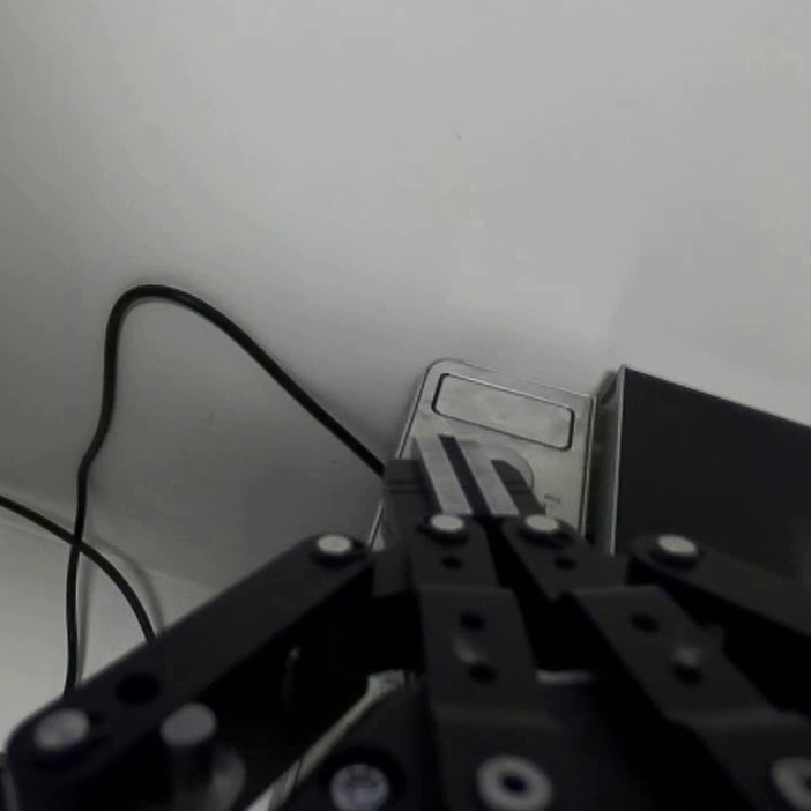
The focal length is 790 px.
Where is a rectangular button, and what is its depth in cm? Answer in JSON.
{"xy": [501, 410], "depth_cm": 35.1}
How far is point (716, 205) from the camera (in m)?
0.30
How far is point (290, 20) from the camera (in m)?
0.31
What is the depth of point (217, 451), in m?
0.51
